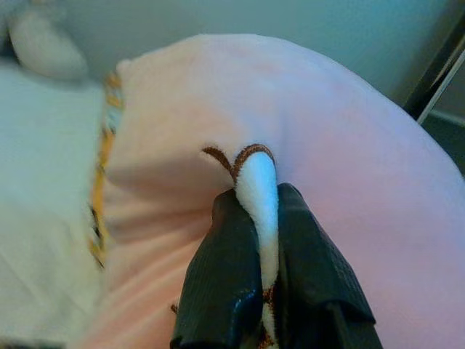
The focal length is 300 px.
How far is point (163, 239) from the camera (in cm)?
12.2
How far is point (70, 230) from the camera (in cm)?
40.8
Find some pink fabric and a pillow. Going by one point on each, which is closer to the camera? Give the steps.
Pink fabric: pixel (380, 185), depth: about 12.8 cm
Pillow: pixel (46, 50), depth: about 86.4 cm
Depths: 12.8 < 86.4
Closer: pink fabric
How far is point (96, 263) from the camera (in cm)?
37.5
